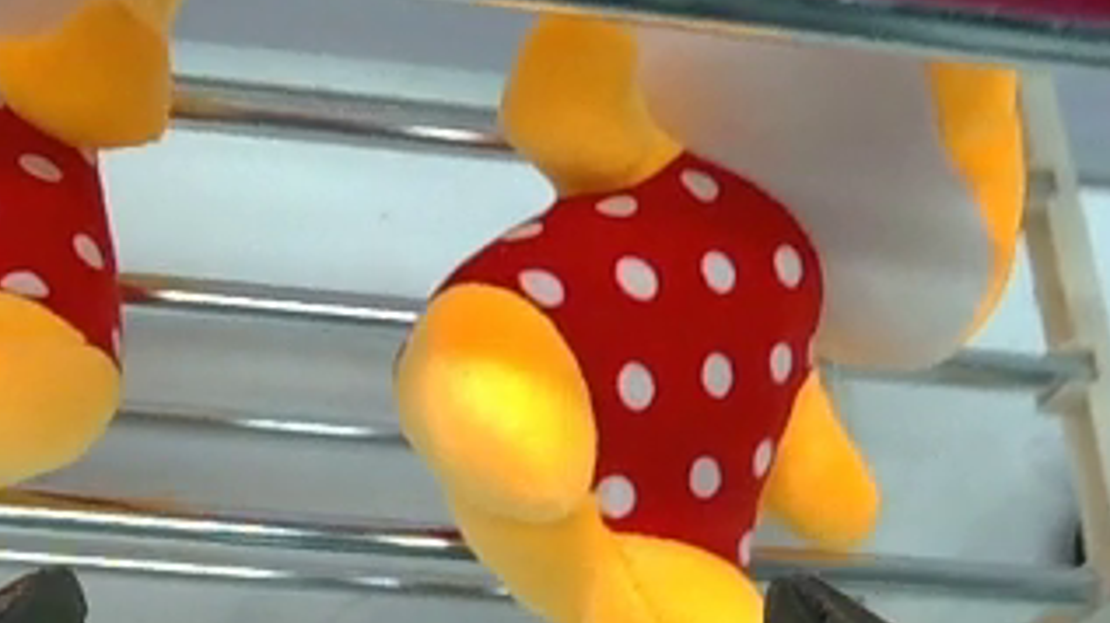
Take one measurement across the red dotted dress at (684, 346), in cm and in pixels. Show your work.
Physical span ≈ 6.4 cm
Edge pixels: (582, 198), (768, 469)
Apparent span = √((768 - 582)² + (469 - 198)²) = 329 px
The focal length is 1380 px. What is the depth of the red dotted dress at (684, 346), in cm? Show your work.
Depth = focal length × physical span / apparent span = 1380 × 6.4 / 329 = 26.8 cm
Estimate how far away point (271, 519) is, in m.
0.298
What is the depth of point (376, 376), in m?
0.535
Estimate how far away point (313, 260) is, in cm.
55.9
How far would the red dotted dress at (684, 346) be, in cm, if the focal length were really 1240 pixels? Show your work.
Depth = focal length × physical span / apparent span = 1240 × 6.4 / 329 = 24.1 cm
